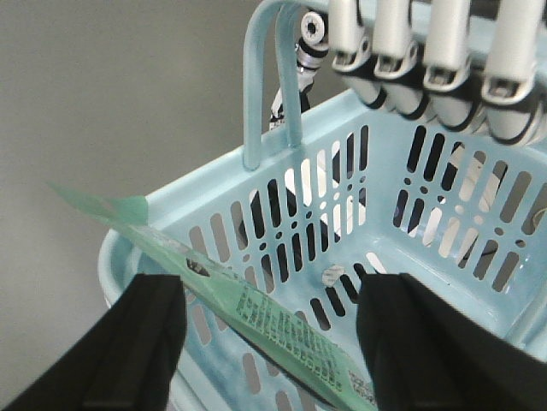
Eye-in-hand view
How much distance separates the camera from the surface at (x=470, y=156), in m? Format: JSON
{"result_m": 0.363}
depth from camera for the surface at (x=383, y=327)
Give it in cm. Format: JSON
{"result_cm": 9.6}
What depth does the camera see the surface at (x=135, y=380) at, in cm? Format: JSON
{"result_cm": 7.8}
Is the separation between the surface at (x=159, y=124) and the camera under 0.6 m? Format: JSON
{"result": false}
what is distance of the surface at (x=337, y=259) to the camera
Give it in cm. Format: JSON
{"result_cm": 45.5}
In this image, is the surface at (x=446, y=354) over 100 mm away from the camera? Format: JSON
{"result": false}
